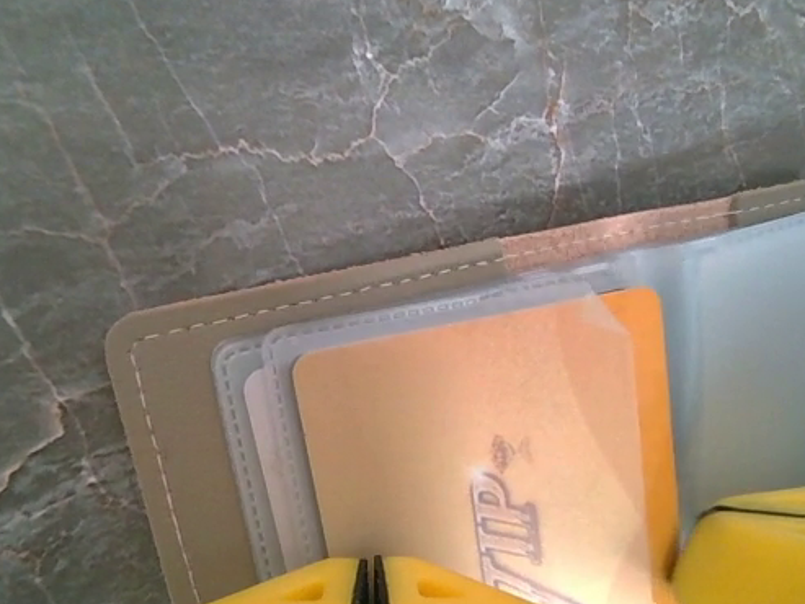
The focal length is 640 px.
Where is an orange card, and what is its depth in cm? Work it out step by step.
Location: (475, 446)
Edges: (320, 511), (646, 470)
Span in the image = sqrt((646 - 320)^2 + (511 - 470)^2) = 329 px
Physical span: about 5.2 cm
Depth = focal length * physical span / span in the image = 640 * 5.2 / 329 = 10.1 cm
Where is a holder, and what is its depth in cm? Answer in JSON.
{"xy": [159, 430], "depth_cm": 8.8}
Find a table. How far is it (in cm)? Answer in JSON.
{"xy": [172, 118], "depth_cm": 8.3}
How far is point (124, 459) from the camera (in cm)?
8.8
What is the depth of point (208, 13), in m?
0.083
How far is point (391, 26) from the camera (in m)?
0.092
